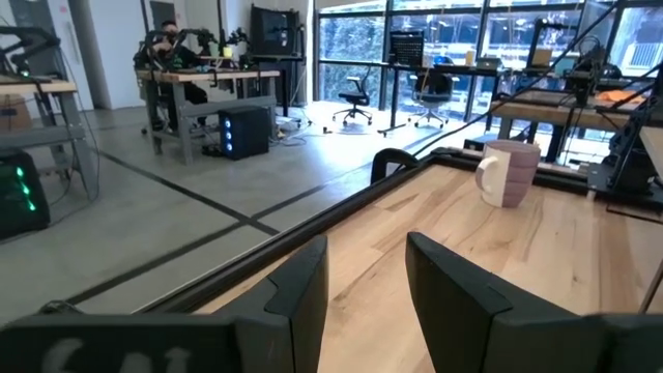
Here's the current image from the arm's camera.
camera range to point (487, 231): 0.50 meters
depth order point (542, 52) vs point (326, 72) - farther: point (326, 72)
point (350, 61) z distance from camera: 5.08 meters
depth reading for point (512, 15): 3.78 meters
